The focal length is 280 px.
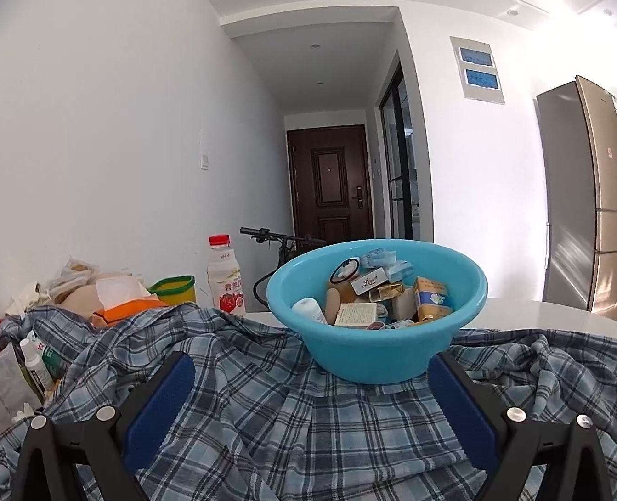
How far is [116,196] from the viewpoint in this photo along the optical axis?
74.3 centimetres

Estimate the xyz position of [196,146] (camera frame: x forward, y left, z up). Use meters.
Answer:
(1.310, 0.575, 0.543)

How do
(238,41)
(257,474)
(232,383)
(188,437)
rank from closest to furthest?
(257,474)
(188,437)
(232,383)
(238,41)

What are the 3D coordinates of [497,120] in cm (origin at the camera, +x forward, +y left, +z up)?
(139.5, -122.0, 87.6)

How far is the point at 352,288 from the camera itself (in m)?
0.444

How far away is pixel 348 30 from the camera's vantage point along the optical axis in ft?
5.814

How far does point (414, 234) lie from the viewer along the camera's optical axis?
8.595 feet

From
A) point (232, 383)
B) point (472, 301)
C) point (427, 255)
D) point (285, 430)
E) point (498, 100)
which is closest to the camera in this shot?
point (285, 430)

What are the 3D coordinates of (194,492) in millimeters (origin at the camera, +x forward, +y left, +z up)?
(150, 93, -191)

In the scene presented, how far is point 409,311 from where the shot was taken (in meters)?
0.426

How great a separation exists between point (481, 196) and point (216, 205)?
1.609 metres

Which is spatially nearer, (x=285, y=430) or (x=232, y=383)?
(x=285, y=430)

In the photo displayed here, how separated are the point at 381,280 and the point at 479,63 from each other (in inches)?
75.35

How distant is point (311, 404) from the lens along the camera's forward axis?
29.6 centimetres

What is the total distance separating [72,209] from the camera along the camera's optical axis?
0.556 metres

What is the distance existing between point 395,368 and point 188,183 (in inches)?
49.10

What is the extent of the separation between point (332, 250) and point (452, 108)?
5.058ft

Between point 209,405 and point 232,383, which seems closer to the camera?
point 209,405

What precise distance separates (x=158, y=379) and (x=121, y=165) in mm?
951

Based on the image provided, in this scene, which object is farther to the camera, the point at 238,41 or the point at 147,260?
the point at 238,41

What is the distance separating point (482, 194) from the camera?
150.3 cm

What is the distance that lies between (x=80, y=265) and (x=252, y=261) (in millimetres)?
1678

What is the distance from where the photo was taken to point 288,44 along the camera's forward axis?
1994mm
